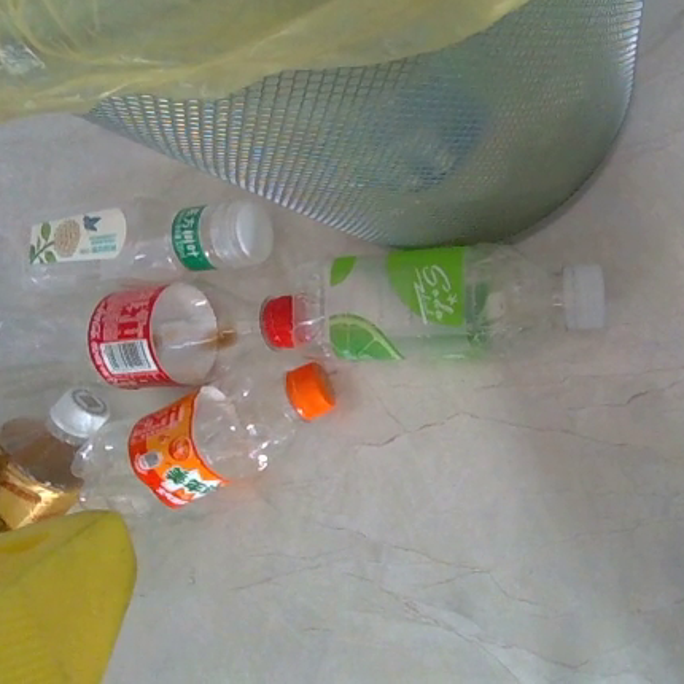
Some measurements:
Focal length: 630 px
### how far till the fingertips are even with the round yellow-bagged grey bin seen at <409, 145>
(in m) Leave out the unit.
0.132

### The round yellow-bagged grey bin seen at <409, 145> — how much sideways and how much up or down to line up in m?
0.009 left, 0.030 up

